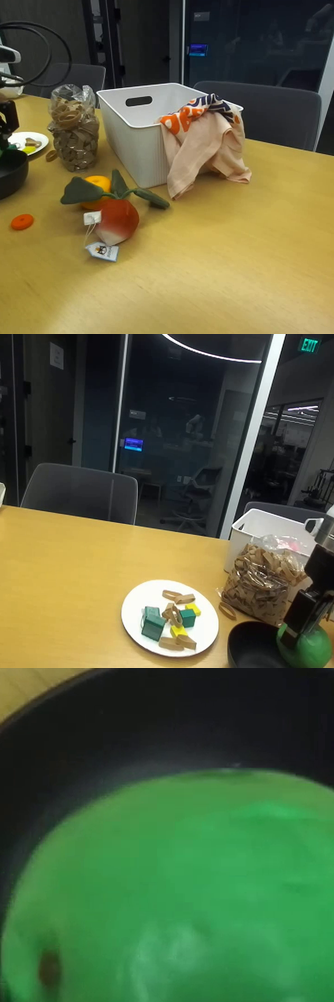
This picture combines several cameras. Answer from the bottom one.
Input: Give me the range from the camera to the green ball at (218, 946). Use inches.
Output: 4.8 inches.
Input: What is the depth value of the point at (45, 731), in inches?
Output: 8.6 inches.
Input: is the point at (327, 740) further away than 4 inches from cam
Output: Yes.
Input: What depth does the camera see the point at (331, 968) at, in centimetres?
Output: 12.4 centimetres.
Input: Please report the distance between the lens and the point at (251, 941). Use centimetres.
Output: 12.2 centimetres.
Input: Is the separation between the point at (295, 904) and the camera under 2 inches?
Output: No.
